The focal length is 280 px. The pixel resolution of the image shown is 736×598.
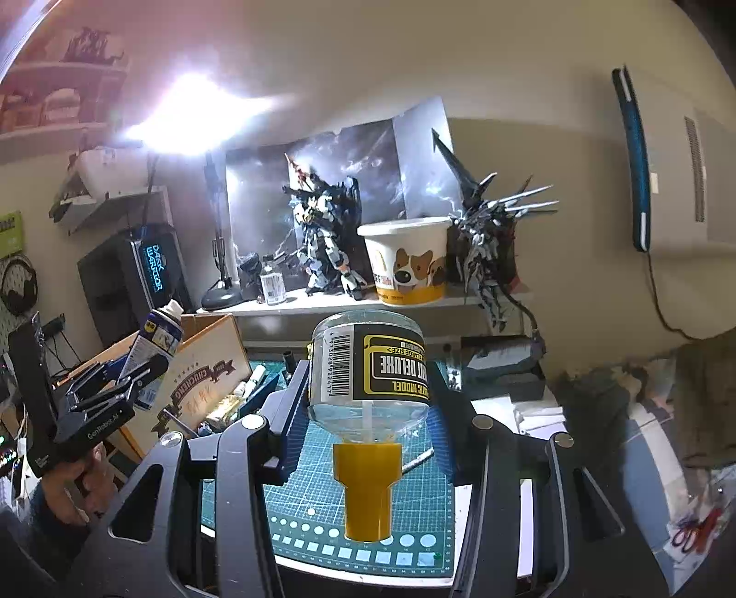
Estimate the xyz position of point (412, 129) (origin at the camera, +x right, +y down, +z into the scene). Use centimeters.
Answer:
(10.1, -36.6, 53.8)

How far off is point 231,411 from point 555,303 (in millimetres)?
788

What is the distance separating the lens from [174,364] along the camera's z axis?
1.284 ft

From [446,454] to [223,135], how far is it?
2.655 feet

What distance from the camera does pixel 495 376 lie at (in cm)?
41.5

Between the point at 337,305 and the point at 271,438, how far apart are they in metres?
0.497

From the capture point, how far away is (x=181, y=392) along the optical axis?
0.396m

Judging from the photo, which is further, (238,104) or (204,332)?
(238,104)

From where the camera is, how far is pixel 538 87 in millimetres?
463

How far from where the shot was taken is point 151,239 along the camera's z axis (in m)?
0.611

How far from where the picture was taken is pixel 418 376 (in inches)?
3.71

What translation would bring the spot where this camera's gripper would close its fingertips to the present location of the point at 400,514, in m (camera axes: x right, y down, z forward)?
(0.040, 0.218, 0.131)

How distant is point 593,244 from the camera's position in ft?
1.830

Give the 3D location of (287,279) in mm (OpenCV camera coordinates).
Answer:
(-202, -43, 710)

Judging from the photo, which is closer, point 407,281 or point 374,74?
point 407,281

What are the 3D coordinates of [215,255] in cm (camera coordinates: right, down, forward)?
(-39.5, -10.9, 67.1)

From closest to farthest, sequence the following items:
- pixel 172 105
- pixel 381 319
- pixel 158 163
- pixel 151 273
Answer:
1. pixel 381 319
2. pixel 172 105
3. pixel 151 273
4. pixel 158 163

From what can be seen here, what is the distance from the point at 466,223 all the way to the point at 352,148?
0.348 metres

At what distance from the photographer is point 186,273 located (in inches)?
29.29

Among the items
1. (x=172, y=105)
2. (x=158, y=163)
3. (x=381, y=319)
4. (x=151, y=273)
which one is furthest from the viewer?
(x=158, y=163)

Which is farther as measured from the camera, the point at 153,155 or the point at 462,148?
the point at 153,155

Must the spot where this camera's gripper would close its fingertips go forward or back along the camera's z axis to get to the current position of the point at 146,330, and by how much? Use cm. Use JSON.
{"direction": "forward", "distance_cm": 7.8}

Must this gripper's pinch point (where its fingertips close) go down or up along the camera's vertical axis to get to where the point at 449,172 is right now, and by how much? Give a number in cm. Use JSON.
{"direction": "up", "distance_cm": 27.9}

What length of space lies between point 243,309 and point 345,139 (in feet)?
1.559

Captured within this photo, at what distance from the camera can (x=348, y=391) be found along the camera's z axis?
0.282 ft

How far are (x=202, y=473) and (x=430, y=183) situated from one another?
0.595 meters

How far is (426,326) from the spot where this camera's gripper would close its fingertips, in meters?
0.526
